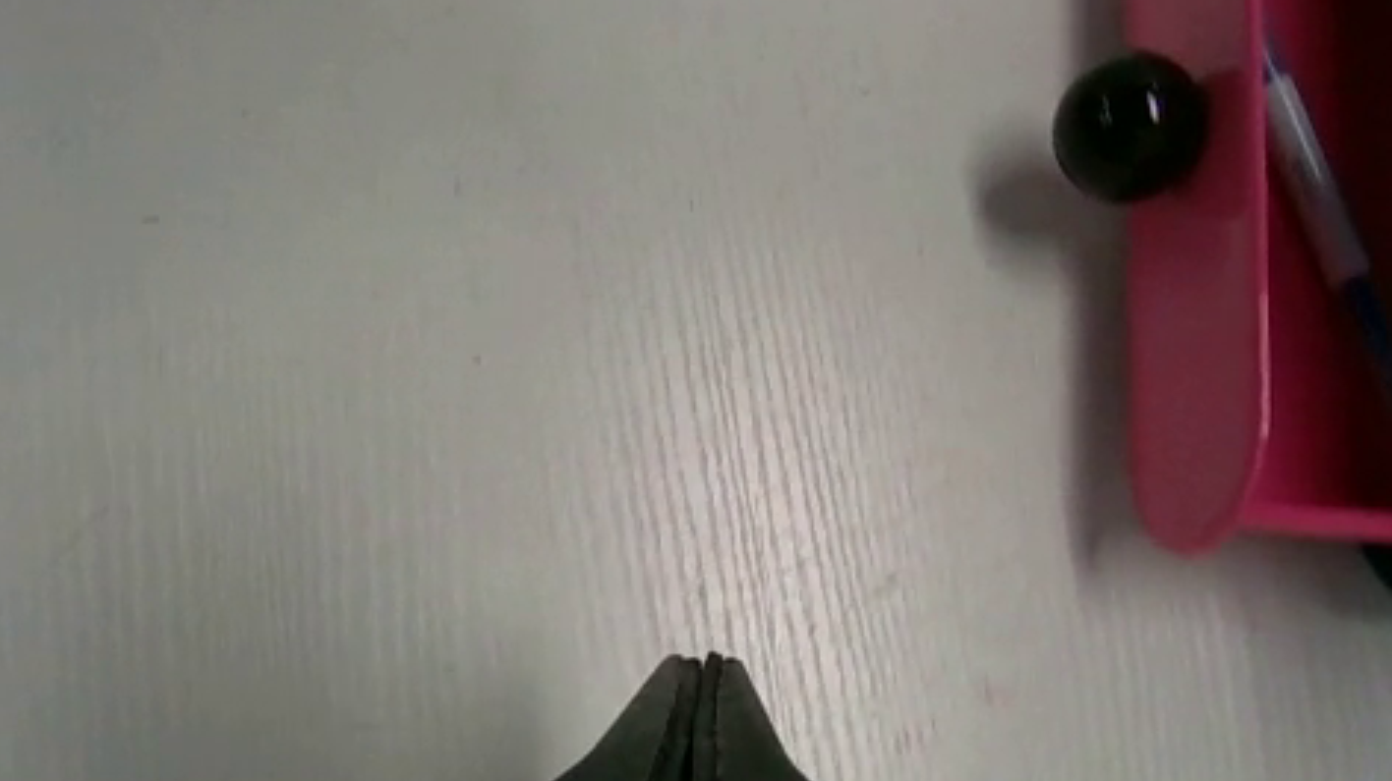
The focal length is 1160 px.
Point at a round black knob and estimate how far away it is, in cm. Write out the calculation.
Position in the image: (1133, 116)
Opposite edges: (1060, 164), (1202, 92)
Size in pixels = sqrt((1202 - 1060)**2 + (164 - 92)**2) = 159 px
Real size ~ 3.0 cm
Depth = focal length * real size / size in pixels = 1160 * 3.0 / 159 = 21.9 cm
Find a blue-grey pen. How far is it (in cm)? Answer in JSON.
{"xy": [1316, 195], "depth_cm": 25.8}
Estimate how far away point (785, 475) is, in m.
0.252
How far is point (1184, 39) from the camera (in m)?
0.243
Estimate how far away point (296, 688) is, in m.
0.229
